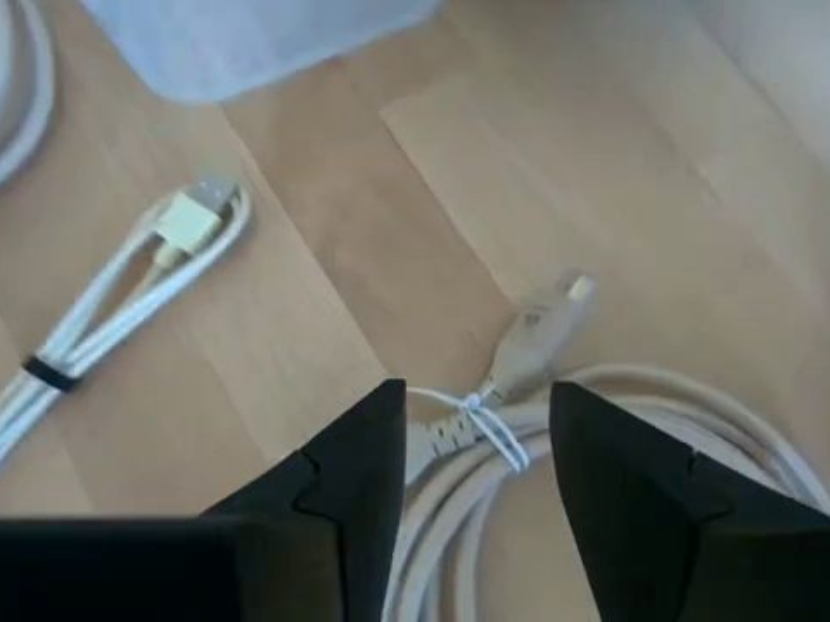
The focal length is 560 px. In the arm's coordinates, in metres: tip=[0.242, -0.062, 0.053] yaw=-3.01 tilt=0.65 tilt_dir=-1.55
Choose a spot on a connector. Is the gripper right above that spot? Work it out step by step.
Connector: at (540, 334)
Where the gripper would land: (447, 430)
Offset right in the picture ~ 0.031 m
Offset up in the picture ~ 0.032 m
Picture right, in the arm's axes = (cos(yaw), sin(yaw)) = (cos(-3.01), sin(-3.01)) = (-0.991, -0.131)
Picture up, in the arm's axes = (-sin(yaw), cos(yaw)) = (0.131, -0.991)
Move = offset right * picture right + offset up * picture up = 0.031 * (-0.991, -0.131) + 0.032 * (0.131, -0.991) = (-0.027, -0.036) m
Goal = tip + move = (0.242, -0.062) + (-0.027, -0.036) = (0.215, -0.098) m
Distance to move = sqrt((-0.027)**2 + (-0.036)**2) = 0.045 m
Lined up (within 0.02 m)? 0.045 >= 0.02, so no
